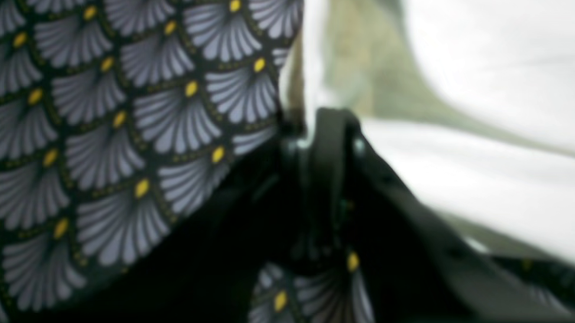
Input: Tell me the distance from the viewpoint to the spot at (328, 165).
A) 10.1 centimetres
B) 7.1 centimetres
C) 5.0 centimetres
Output: A)
Input: Tell me the distance from the viewpoint to the spot at (53, 82).
A) 7.1 centimetres
B) 13.0 centimetres
Output: B)
Input: Tell me the distance from the viewpoint to the spot at (516, 204).
A) 10.5 centimetres
B) 40.4 centimetres
C) 20.6 centimetres
D) 5.3 centimetres
Output: A)
